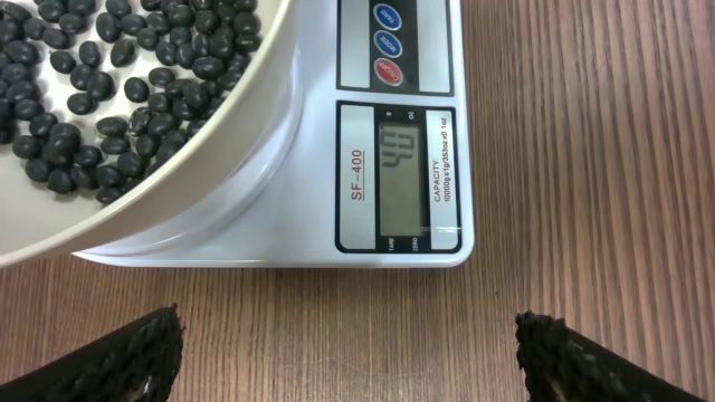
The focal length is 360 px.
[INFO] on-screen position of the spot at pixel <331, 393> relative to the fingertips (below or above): below
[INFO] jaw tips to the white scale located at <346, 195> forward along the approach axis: 71 mm
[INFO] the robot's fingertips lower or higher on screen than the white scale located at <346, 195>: lower
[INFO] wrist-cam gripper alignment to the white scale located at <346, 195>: left by 4 mm and up by 6 mm
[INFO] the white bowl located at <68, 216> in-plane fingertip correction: left by 105 mm and up by 10 mm
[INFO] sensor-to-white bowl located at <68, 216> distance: 131 mm
